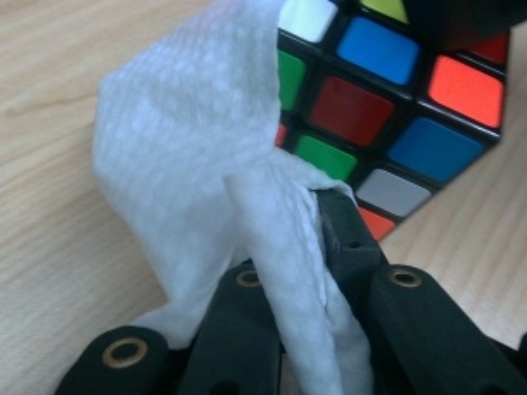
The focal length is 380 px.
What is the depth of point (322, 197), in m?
0.088
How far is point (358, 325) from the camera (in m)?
0.077
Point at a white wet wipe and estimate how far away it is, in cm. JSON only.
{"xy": [190, 147], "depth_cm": 8.1}
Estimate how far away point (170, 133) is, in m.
0.082
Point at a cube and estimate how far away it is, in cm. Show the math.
Position in the image: (387, 111)
Edge pixels: (281, 118), (500, 121)
Apparent span = √((500 - 281)² + (121 - 118)²) = 219 px
Actual span ≈ 4.2 cm
Distance = focal length × actual span / apparent span = 380 × 4.2 / 219 = 7.3 cm
